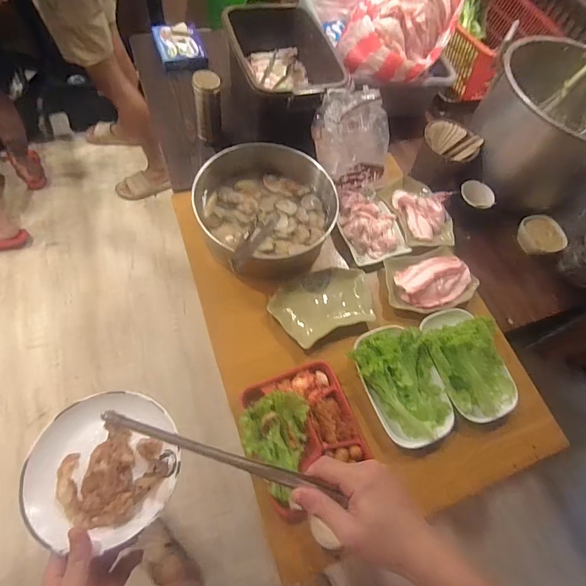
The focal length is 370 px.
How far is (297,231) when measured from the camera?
0.844 meters

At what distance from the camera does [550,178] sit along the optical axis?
86.5 cm

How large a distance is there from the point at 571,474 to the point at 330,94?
1.622 meters

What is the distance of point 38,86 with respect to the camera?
1.776 metres

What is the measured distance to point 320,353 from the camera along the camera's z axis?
0.757 meters

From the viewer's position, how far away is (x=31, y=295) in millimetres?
1492

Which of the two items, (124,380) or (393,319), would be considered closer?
(393,319)

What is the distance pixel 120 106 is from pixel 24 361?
3.448ft

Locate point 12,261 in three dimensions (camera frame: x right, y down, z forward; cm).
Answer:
(-117.0, -13.3, 153.3)

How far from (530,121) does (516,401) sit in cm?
59.1

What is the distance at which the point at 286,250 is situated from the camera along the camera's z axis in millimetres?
817

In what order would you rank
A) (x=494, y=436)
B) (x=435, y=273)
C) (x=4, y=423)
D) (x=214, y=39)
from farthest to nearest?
(x=4, y=423), (x=214, y=39), (x=435, y=273), (x=494, y=436)

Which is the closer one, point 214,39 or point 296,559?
point 296,559

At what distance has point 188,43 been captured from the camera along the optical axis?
1.052 meters

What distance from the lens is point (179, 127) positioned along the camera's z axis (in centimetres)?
95.7

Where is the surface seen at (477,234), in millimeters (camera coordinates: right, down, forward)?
(473, -151, 943)

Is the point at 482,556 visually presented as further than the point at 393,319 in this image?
Yes

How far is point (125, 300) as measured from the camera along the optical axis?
60.14 inches

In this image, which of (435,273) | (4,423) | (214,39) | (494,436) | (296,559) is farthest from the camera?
(4,423)

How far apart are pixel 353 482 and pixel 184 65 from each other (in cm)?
112.7

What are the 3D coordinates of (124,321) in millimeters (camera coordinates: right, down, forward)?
(-682, 115, 1490)

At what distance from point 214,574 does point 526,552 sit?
1.069 m

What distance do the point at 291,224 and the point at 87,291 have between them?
108.3 cm
